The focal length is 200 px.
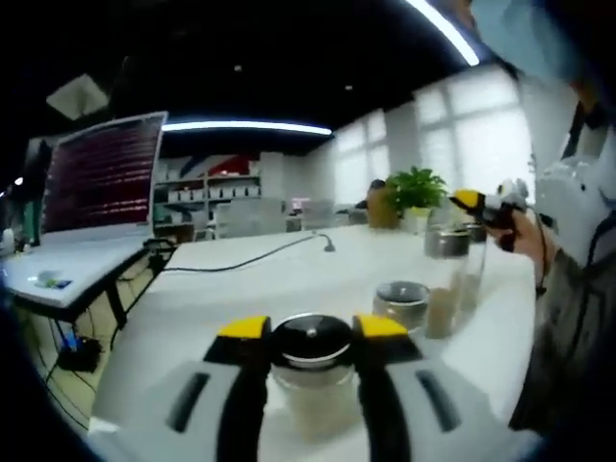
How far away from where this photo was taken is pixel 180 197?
4.224 metres

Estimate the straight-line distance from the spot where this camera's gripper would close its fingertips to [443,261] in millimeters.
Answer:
143

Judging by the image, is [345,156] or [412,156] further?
[345,156]

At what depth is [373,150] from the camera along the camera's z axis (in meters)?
3.454

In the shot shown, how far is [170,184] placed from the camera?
13.439 feet

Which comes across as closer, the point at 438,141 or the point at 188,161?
the point at 438,141

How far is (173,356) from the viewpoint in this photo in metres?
0.149

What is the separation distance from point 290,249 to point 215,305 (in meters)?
0.438

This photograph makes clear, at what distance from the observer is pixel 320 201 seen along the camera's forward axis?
2.999 m

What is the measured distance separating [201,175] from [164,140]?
1.466 metres

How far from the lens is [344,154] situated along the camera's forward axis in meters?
4.260

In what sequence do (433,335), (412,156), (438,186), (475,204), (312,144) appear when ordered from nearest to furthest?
(433,335) → (475,204) → (438,186) → (412,156) → (312,144)

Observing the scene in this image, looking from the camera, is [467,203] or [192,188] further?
[192,188]

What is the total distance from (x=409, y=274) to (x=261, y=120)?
3959 mm

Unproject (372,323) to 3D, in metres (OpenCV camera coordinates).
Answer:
(0.032, 0.051, 0.095)

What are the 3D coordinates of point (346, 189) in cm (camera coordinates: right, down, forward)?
(76.6, -86.9, 432.8)

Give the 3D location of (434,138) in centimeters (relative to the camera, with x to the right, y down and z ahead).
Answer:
(175.0, -129.2, 226.7)

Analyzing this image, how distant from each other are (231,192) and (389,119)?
13.097 ft

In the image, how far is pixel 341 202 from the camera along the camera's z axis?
4566 millimetres

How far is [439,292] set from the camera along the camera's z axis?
16.9 cm

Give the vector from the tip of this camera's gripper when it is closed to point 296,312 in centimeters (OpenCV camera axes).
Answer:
(-2.0, 7.4, 15.4)

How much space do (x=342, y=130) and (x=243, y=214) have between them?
357.8 centimetres

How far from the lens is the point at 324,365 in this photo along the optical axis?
8.1 centimetres

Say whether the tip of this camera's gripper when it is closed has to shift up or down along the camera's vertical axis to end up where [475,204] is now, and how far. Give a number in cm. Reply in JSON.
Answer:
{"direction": "up", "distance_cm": 9.5}

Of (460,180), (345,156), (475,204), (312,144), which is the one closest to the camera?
(475,204)

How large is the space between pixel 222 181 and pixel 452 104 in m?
5.184

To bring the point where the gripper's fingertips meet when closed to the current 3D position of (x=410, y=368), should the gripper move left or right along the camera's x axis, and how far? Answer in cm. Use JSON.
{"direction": "right", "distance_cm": 3.9}
